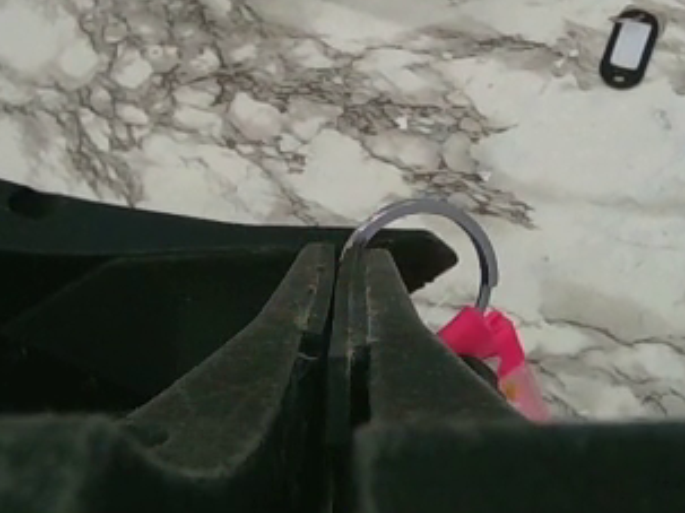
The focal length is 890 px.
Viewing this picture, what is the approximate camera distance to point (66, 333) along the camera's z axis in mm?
177

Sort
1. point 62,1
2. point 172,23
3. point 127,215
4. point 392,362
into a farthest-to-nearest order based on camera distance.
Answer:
1. point 62,1
2. point 172,23
3. point 127,215
4. point 392,362

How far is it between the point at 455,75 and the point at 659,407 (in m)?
0.197

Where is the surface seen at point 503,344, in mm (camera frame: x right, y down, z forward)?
(30, 16, 169)

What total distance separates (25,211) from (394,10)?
0.360 meters

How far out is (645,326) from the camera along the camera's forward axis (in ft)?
1.223

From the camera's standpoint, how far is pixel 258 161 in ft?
1.529

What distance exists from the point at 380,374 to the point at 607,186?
13.32 inches

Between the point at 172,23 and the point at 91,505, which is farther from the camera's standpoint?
the point at 172,23

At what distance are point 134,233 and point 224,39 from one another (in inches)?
14.51

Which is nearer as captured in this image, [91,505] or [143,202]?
[91,505]

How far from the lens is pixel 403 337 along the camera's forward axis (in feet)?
0.337

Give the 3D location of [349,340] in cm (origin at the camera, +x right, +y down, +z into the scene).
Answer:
(0.1, 0.9, 10.3)

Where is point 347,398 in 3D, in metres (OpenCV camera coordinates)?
(0.001, 0.013, 0.087)

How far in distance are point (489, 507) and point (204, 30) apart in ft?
1.695

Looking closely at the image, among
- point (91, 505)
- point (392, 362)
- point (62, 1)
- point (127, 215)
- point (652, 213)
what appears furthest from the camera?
point (62, 1)

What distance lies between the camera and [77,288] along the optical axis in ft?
0.551

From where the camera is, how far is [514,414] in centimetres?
8.1

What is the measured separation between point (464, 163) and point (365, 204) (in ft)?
0.173

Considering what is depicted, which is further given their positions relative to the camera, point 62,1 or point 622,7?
point 62,1

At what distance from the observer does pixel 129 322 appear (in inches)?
7.00

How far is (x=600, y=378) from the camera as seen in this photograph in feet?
1.208

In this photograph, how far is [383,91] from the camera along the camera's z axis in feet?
1.530
